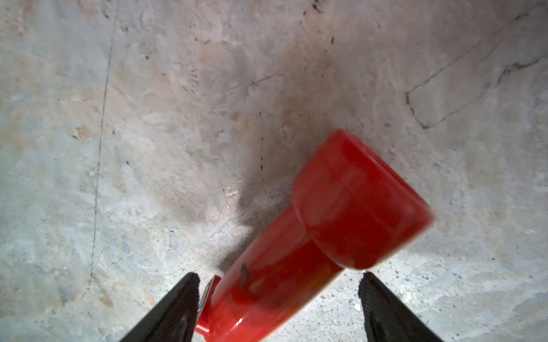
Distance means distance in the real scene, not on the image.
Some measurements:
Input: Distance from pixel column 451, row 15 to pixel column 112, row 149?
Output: About 17.3 cm, straight-line.
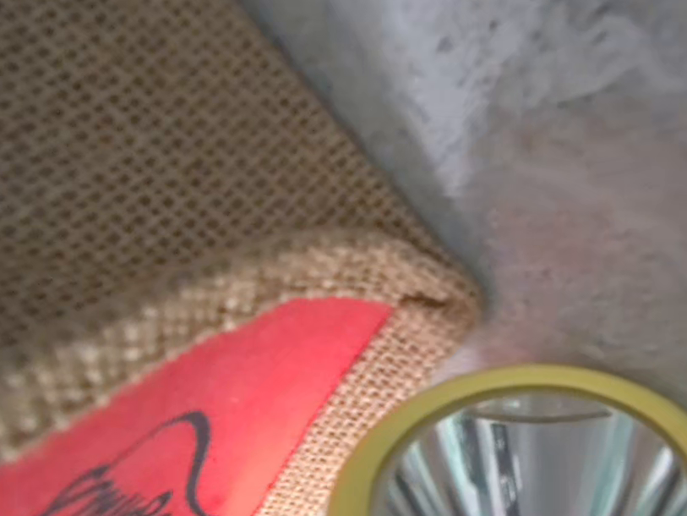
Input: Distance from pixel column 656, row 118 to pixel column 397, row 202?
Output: About 3.9 cm, straight-line.
